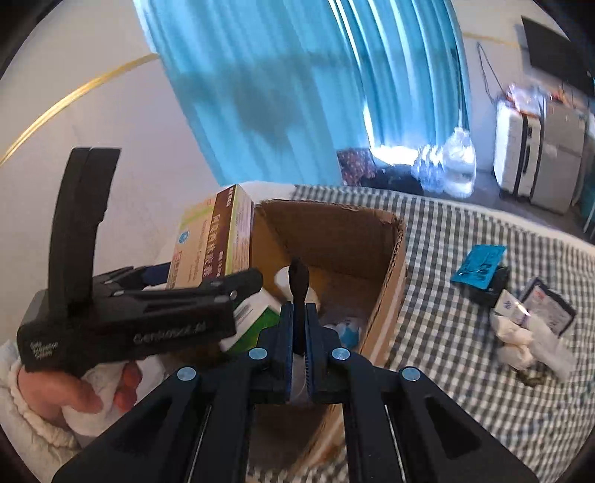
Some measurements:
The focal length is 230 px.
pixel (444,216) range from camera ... 35.3 cm
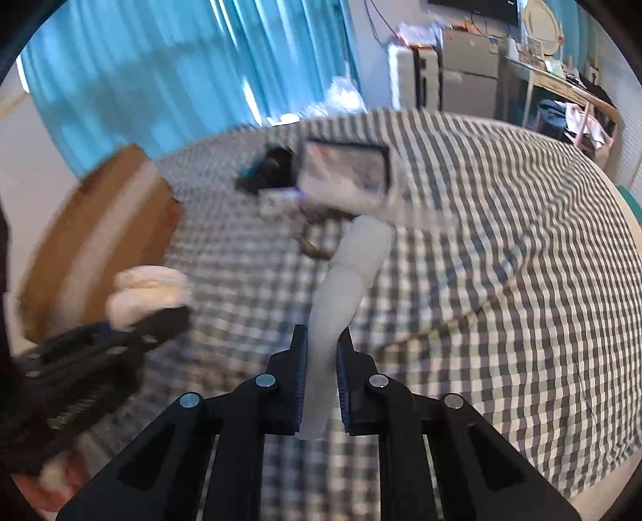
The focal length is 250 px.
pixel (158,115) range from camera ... 83.8 cm
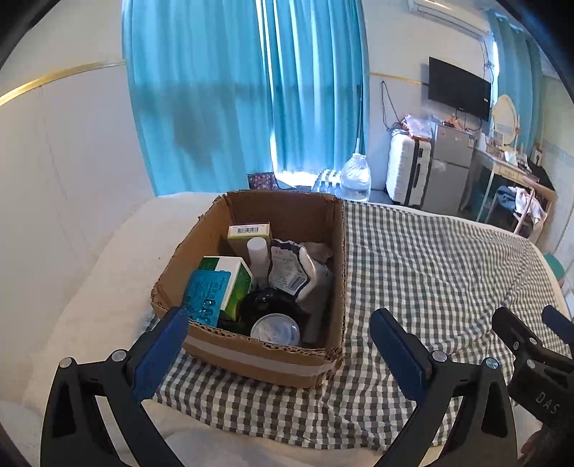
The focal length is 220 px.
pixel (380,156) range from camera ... 180.1 cm
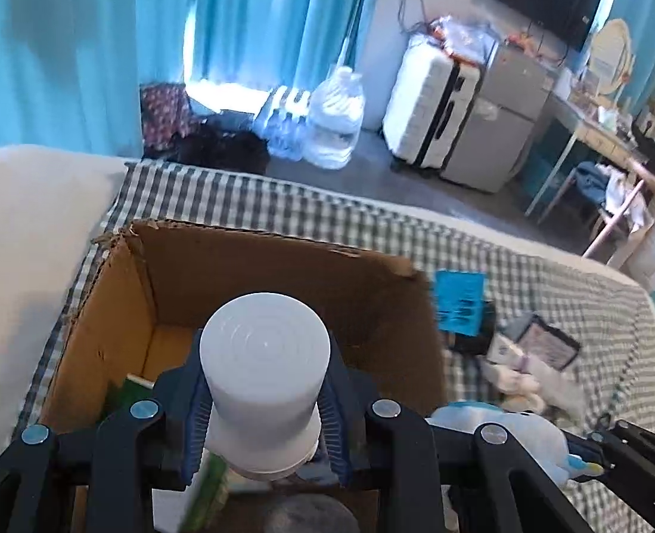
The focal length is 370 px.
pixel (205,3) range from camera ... 144.9 cm
